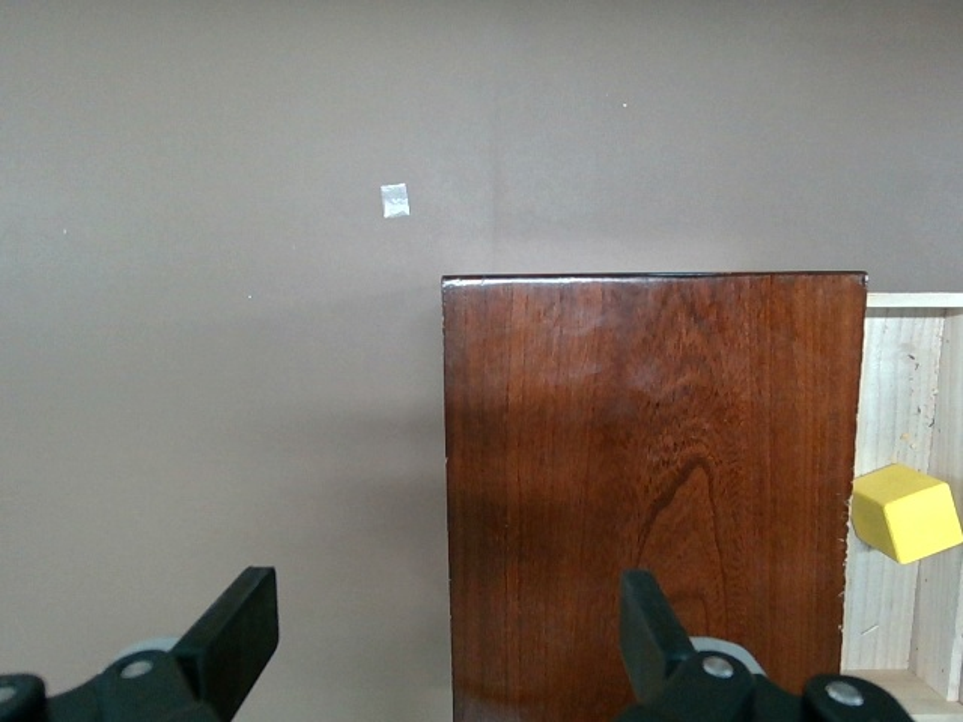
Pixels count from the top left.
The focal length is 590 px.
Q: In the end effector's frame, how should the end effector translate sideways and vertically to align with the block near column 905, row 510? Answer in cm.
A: right by 30.8 cm, down by 6.1 cm
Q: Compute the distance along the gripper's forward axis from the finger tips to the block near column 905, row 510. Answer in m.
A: 0.244 m
